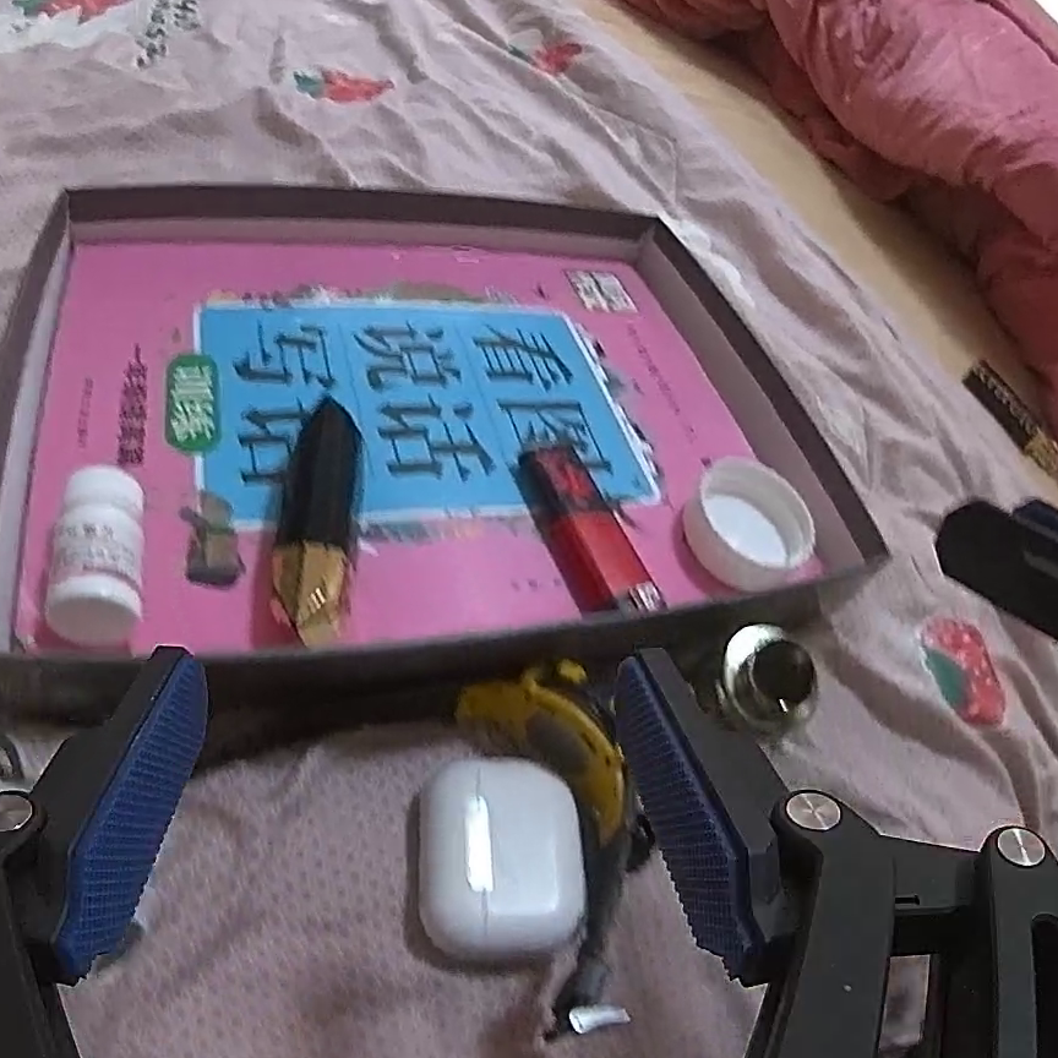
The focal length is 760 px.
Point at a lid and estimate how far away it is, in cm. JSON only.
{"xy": [750, 527], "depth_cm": 26.9}
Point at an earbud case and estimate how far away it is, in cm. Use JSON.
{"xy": [498, 855], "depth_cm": 17.5}
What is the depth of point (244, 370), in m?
0.280
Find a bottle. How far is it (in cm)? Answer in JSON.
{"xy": [94, 557], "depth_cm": 18.5}
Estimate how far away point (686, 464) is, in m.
0.294
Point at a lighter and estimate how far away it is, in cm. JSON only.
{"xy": [590, 536], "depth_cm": 24.4}
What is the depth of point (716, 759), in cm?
8.6
